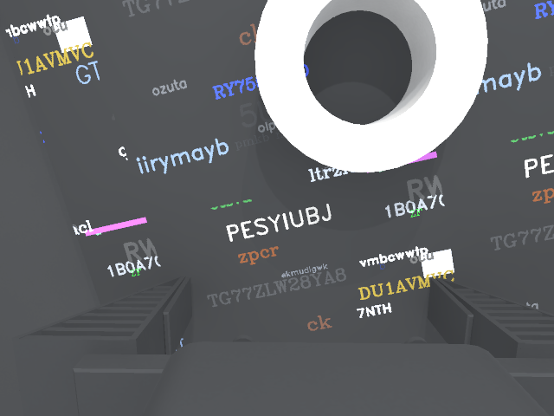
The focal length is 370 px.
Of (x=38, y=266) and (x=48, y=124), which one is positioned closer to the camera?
(x=48, y=124)

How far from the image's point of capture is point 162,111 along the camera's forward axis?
0.376ft

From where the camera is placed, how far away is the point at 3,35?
4.77 inches

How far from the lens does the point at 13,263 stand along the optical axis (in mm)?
137

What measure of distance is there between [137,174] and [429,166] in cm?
9.1

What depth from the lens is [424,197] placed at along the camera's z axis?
11.6 cm

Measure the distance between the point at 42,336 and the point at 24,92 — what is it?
0.086 m

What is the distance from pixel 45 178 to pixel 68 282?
1.52 inches

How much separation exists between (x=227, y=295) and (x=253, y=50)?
0.078 meters

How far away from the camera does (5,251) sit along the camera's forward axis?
0.137 meters

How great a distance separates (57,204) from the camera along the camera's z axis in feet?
0.433

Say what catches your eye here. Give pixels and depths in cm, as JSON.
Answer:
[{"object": "book", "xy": [262, 209], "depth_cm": 11.9}]

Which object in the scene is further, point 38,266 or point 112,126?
point 38,266

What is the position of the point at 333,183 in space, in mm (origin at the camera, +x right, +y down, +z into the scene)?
(18, -8, 117)

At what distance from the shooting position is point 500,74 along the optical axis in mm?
108

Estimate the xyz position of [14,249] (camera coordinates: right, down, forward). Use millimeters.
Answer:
(-95, 15, 136)

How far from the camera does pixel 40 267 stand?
13.7 centimetres

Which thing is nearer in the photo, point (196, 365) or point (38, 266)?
point (196, 365)
